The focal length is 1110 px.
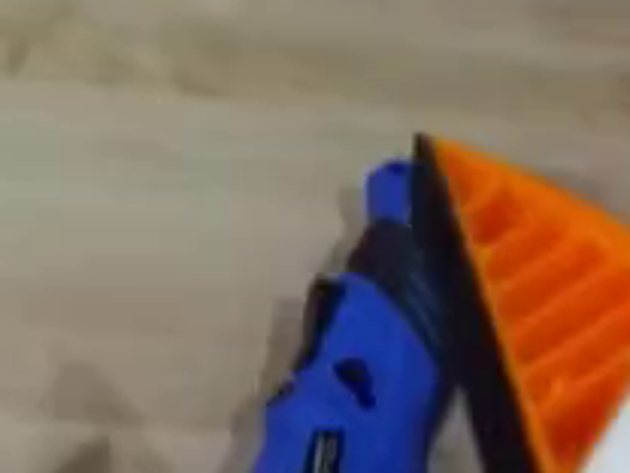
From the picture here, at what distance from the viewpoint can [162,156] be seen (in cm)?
43.0

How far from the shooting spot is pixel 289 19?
1.540 ft

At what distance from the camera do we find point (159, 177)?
1.396 feet

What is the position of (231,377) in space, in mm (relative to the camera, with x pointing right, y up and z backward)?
(-30, -49, -395)

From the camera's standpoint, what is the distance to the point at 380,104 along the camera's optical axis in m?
0.456

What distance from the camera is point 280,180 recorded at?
43.3 cm

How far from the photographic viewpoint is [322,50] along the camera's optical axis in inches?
18.32

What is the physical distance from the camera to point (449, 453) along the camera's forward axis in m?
0.397

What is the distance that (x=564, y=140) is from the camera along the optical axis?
46.2 cm

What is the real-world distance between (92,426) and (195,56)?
160 mm

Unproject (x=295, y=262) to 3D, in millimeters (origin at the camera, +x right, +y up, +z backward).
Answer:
(-8, -9, -419)

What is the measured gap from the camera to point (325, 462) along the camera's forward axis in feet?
1.132

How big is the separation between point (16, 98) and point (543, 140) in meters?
0.212

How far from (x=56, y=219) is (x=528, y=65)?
0.680 feet

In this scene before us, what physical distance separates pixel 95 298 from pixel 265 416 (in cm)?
8.0

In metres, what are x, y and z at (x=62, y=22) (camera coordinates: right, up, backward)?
(-0.106, 0.089, -0.452)
